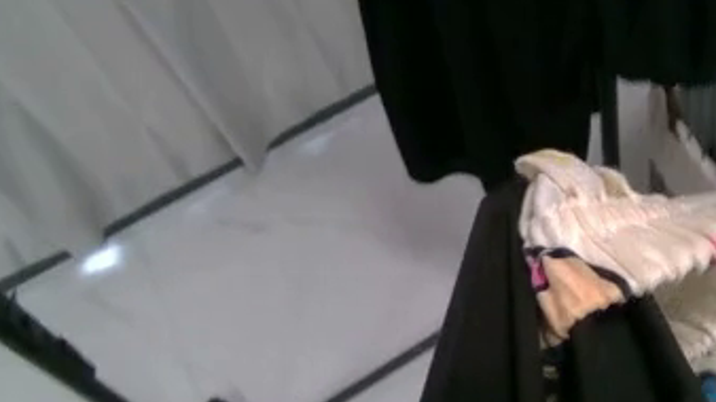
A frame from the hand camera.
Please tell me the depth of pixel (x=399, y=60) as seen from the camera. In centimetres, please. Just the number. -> 80.5
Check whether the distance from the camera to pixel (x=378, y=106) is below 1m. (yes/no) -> No.
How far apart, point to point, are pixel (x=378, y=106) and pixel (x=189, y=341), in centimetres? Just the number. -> 67.8
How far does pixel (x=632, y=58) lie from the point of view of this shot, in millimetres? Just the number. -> 563
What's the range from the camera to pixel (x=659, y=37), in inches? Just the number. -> 20.7
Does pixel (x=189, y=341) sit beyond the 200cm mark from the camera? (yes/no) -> No.
